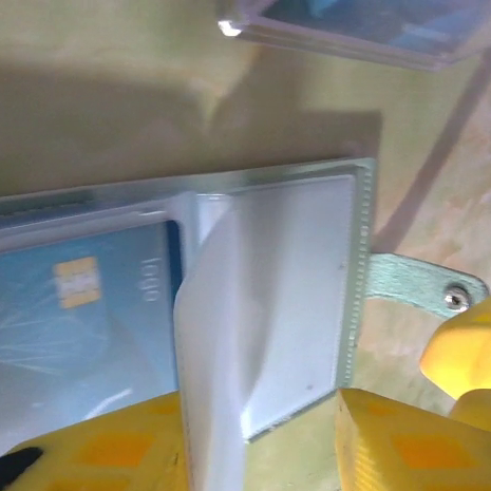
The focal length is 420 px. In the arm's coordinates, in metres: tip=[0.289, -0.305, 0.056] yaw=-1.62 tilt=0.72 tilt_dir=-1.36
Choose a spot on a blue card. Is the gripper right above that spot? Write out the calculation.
Blue card: pixel (44, 317)
Going straight down, the gripper lands at: (214, 340)
Error right in the picture ≈ -0.039 m
Error up in the picture ≈ 0.016 m
Picture right, in the arm's axes = (cos(yaw), sin(yaw)) = (cos(-1.62), sin(-1.62)) = (-0.049, -0.999)
Picture up, in the arm's axes = (-sin(yaw), cos(yaw)) = (0.999, -0.049)
Move = error right × picture right + error up × picture up = -0.039 × (-0.049, -0.999) + 0.016 × (0.999, -0.049) = (0.018, 0.038) m
Goal = tip + move = (0.289, -0.305) + (0.018, 0.038) = (0.307, -0.267) m
Length of the move = √(0.018² + 0.038²) = 0.042 m
Lined up (within 0.02 m)? 0.042 ≥ 0.02, so no
